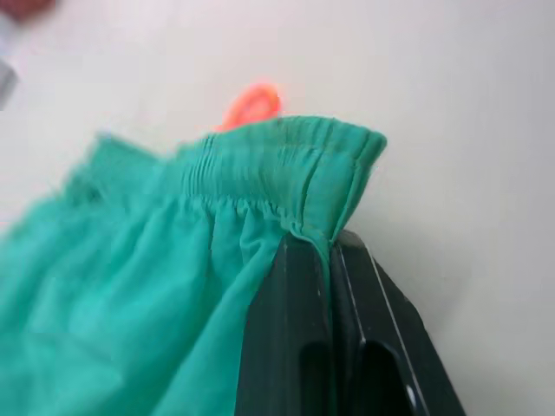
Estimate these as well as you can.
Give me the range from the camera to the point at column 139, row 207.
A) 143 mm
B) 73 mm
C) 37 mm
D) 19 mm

A) 143 mm

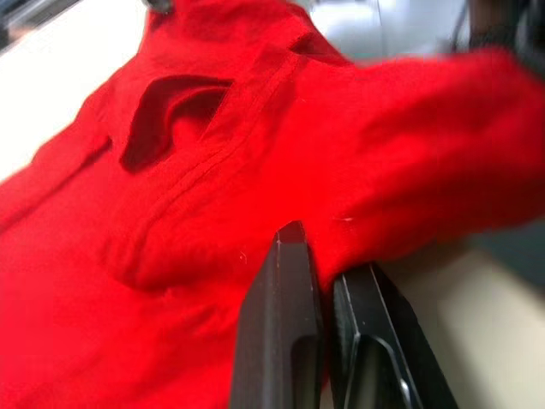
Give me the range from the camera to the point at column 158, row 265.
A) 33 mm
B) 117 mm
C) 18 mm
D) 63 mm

B) 117 mm

